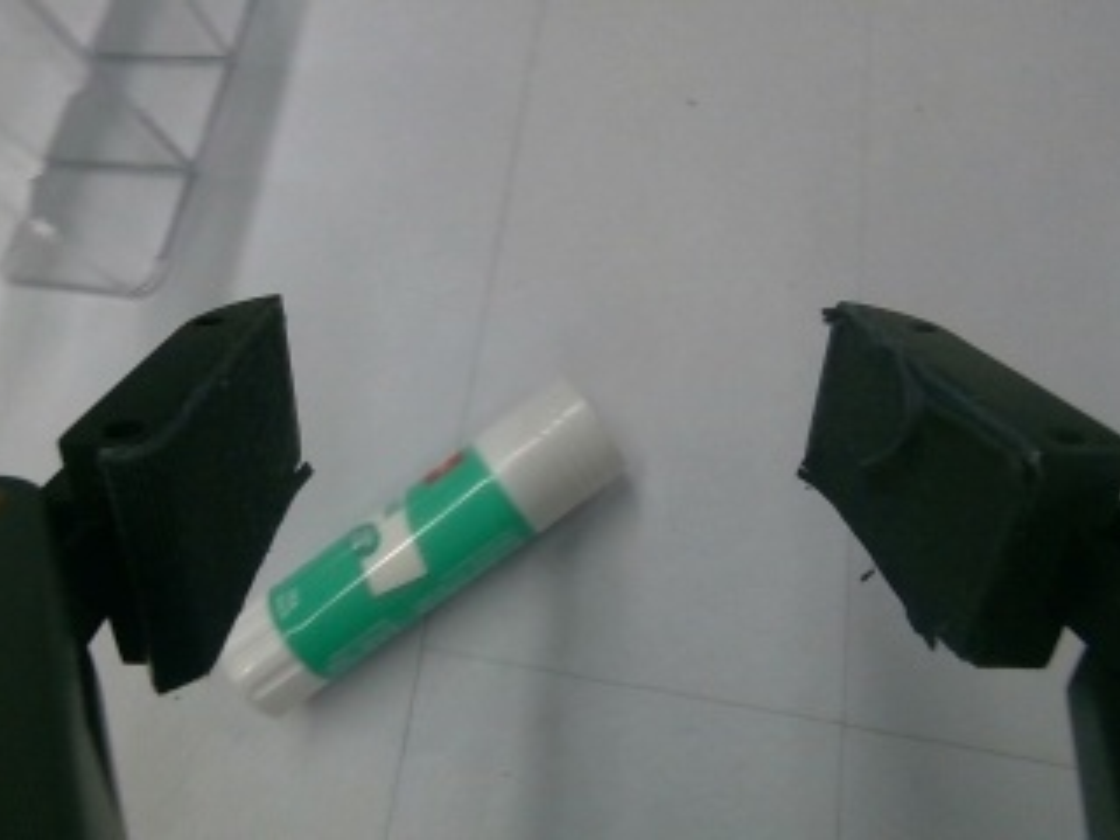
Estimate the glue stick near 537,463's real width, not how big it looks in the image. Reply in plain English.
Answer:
The span of the glue stick near 537,463 from edge to edge is 2.3 cm.
